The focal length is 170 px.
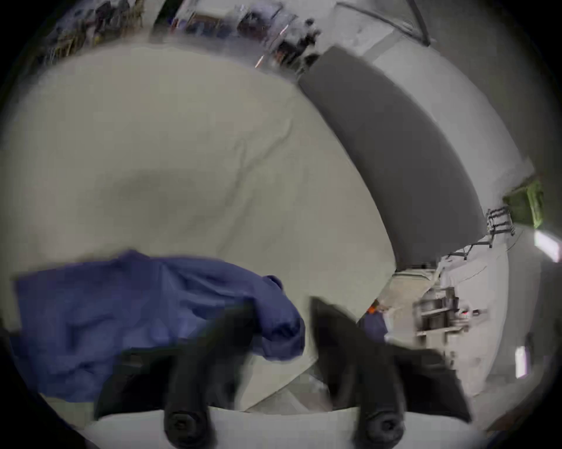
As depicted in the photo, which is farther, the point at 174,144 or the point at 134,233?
the point at 174,144

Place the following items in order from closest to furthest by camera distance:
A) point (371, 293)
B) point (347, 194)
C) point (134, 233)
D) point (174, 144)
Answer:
1. point (134, 233)
2. point (174, 144)
3. point (371, 293)
4. point (347, 194)

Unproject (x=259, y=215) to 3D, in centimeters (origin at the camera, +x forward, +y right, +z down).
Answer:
(30.3, -4.0, -1.7)

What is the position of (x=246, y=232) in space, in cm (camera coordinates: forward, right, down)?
(27.5, -5.8, 1.3)

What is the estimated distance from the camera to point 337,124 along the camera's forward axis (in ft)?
2.705

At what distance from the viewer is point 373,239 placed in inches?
21.70

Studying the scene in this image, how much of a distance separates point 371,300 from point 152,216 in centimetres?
56.5

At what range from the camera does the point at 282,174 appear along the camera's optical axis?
38.7 cm

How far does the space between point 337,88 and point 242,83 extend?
2.059ft

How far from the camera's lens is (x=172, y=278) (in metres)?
0.181

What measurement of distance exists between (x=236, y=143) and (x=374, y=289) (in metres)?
0.571

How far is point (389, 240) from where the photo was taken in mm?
707

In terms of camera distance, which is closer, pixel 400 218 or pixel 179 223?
pixel 179 223

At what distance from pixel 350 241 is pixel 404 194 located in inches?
17.66

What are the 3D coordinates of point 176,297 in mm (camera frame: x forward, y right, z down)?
(172, -134, 93)

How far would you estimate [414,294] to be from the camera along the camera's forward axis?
509 millimetres

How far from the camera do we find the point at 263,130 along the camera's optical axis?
0.420m

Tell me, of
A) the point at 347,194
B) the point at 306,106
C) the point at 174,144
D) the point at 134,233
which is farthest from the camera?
the point at 306,106

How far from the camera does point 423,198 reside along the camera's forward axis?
0.555 metres

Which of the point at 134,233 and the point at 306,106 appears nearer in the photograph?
the point at 134,233

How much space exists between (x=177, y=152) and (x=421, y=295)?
918 millimetres

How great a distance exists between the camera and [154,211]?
0.198 metres

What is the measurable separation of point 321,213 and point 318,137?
1.242 feet
